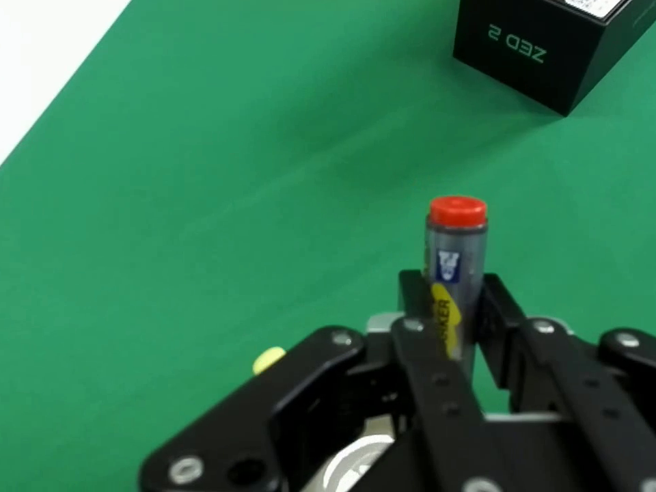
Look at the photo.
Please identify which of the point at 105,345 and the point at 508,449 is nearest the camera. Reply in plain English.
The point at 508,449 is nearer.

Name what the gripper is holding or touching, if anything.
A grey marker with a red end

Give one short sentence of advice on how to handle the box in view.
Grip the box by its opposite sides and lift it gently to avoid denting it.

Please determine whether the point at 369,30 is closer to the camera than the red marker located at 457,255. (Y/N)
N

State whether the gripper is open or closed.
Closed around an object

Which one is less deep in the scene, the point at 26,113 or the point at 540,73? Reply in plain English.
Going with the point at 540,73.

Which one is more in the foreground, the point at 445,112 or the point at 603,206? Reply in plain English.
The point at 603,206 is nearer the lens.

